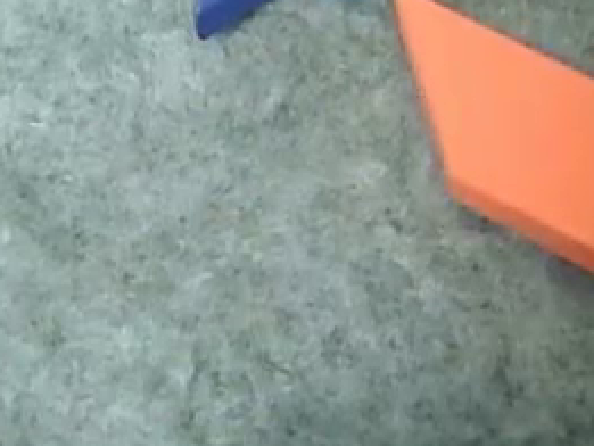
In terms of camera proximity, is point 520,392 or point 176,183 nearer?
point 520,392

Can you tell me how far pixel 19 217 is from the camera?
0.173 m

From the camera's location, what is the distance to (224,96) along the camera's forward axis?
0.176 metres

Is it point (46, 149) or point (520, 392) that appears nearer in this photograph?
point (520, 392)

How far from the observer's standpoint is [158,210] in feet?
0.559

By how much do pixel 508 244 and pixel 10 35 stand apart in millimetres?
92

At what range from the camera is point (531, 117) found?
158 millimetres

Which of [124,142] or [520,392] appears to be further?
[124,142]

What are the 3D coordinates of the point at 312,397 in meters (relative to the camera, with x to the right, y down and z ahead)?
(0.002, 0.026, 0.155)

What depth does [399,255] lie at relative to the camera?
0.162m

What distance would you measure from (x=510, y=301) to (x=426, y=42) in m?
0.043

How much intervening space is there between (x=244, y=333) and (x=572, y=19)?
75mm

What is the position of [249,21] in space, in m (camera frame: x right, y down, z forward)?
(-0.008, -0.034, 0.181)

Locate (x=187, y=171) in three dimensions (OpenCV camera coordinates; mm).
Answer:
(-18, -8, 172)

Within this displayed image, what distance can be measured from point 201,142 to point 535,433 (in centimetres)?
7.2

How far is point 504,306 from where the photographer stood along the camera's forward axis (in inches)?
6.15

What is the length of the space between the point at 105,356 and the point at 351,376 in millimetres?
39

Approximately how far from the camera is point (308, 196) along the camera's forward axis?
0.168m

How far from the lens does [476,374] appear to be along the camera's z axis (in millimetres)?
153

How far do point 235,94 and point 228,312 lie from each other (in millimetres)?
38

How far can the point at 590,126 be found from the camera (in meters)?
0.156
